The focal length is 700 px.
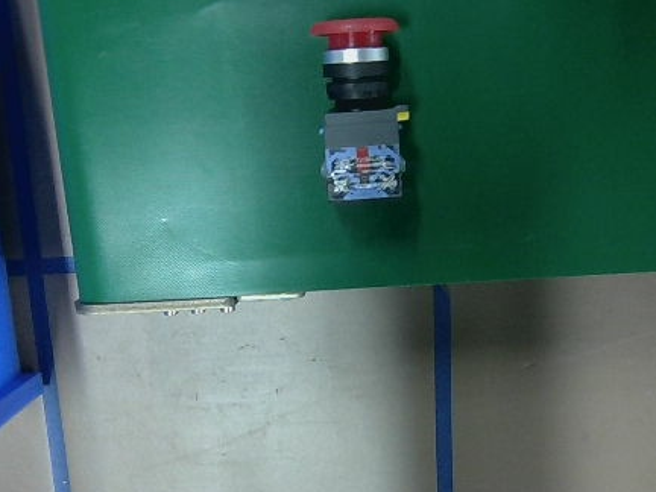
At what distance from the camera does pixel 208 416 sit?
43.6cm

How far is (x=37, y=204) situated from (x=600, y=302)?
13.23 inches

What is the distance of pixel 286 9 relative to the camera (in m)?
0.330

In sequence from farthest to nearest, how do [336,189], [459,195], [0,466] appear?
[0,466] → [459,195] → [336,189]

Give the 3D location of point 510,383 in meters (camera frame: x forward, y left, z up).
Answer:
(0.423, -0.112, -0.084)

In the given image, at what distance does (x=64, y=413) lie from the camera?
1.442 ft

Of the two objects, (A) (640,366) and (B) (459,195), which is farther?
(A) (640,366)

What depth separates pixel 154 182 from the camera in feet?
1.134

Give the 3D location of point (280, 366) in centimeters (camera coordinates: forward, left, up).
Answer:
(42.8, 2.9, -7.4)

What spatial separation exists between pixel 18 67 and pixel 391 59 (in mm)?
217

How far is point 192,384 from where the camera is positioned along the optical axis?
1.420ft

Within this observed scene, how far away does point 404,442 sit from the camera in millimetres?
432

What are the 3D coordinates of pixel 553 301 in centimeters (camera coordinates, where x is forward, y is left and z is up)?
(41.4, -13.5, -3.3)

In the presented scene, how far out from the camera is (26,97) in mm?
410

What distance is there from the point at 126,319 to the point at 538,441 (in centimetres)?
26.2

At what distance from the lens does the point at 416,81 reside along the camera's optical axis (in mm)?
332

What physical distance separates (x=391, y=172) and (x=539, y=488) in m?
0.245

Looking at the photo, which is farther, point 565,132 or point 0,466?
point 0,466

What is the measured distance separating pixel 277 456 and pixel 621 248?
0.240m

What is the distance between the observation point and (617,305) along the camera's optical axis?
0.412m

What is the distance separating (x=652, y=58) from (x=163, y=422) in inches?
13.39

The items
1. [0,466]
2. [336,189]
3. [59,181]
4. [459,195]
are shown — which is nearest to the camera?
[336,189]

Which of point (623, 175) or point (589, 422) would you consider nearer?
point (623, 175)
